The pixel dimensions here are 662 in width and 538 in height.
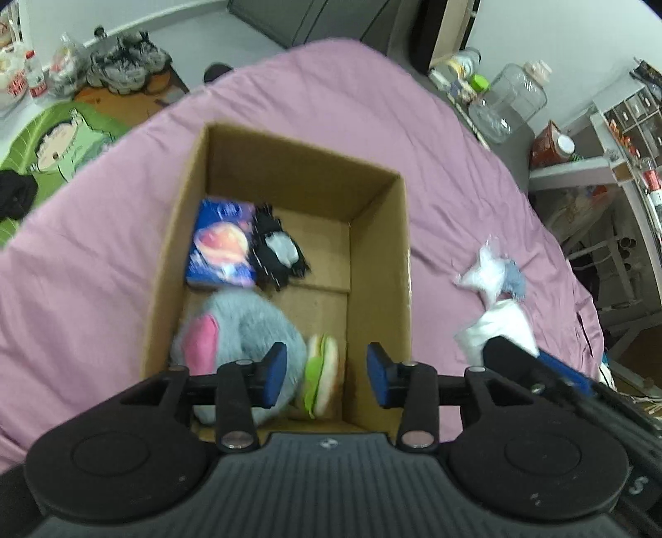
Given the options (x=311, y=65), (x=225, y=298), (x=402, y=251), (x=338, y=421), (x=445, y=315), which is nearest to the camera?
(x=225, y=298)

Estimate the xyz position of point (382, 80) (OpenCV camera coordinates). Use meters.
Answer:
(0.083, -0.302, 0.403)

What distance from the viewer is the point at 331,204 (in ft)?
0.865

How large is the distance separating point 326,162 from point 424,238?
164mm

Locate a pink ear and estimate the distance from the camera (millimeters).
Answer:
[202, 346], 159 millimeters

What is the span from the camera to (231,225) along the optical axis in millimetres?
226

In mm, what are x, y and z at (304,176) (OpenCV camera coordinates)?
(-18, -77, 229)

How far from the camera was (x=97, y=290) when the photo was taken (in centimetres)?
19.5

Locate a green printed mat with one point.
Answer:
(62, 141)

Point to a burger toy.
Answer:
(323, 379)

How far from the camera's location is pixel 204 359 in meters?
0.156

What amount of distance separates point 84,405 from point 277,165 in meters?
0.243

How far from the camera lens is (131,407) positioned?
2.42 inches

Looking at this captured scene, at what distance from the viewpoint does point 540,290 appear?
15.88 inches

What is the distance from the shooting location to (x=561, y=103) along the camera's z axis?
610 mm

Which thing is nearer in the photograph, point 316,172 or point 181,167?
point 316,172

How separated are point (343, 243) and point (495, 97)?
53.1cm

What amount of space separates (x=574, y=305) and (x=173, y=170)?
0.671 m

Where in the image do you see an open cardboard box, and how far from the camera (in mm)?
(372,232), 249 mm

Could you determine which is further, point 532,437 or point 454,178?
point 454,178

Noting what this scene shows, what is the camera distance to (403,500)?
43 millimetres

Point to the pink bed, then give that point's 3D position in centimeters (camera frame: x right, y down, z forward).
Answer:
(331,95), at (0.4, -23.0, 34.6)

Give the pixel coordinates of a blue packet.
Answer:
(221,244)
